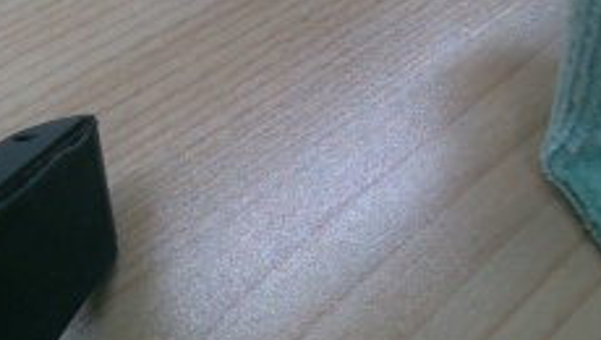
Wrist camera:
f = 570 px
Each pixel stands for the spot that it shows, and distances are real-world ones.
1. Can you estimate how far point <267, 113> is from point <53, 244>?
1.8 in
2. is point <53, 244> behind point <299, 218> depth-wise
no
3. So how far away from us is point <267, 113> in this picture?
4.2 in
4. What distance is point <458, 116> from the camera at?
4.1 in
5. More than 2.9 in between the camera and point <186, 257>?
yes
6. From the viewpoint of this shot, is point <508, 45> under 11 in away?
yes
